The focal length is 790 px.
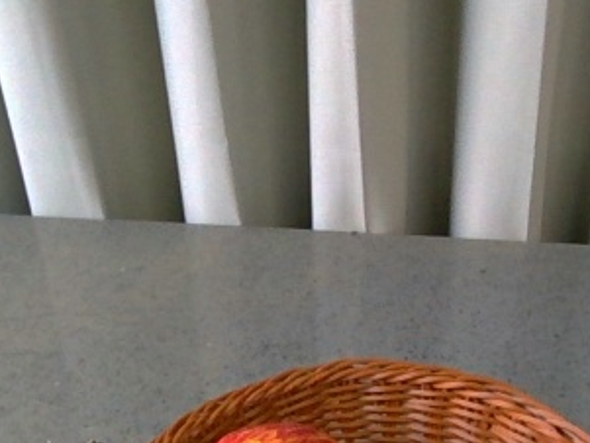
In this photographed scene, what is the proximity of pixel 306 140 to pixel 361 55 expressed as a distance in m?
0.125

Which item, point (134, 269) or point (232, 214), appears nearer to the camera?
point (134, 269)

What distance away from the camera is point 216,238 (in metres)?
0.698

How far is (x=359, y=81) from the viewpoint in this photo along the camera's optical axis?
0.615m

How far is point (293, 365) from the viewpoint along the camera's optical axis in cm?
52.0

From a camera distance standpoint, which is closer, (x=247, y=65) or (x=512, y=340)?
(x=512, y=340)

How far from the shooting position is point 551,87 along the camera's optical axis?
0.609 meters

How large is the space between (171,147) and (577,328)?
0.397 metres

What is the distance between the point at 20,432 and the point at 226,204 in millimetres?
292

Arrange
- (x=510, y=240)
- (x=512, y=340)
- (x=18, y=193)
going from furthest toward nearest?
1. (x=18, y=193)
2. (x=510, y=240)
3. (x=512, y=340)

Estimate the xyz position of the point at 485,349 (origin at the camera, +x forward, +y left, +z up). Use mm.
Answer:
(526, -131, -88)

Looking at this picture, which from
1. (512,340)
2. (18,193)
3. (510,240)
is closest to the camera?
(512,340)

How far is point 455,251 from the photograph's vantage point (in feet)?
2.151

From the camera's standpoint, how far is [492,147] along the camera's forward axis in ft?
2.092

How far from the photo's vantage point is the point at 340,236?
69.1 centimetres

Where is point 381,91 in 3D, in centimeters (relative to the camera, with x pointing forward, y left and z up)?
(62.8, -6.9, 10.1)

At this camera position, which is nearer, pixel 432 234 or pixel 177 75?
pixel 177 75

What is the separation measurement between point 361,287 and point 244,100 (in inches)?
7.30

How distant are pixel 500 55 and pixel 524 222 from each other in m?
0.145

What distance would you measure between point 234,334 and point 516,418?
0.252m

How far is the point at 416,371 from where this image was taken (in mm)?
387

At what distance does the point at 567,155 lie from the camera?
0.659 m

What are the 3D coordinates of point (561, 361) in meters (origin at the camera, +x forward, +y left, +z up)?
(0.510, -0.180, -0.094)
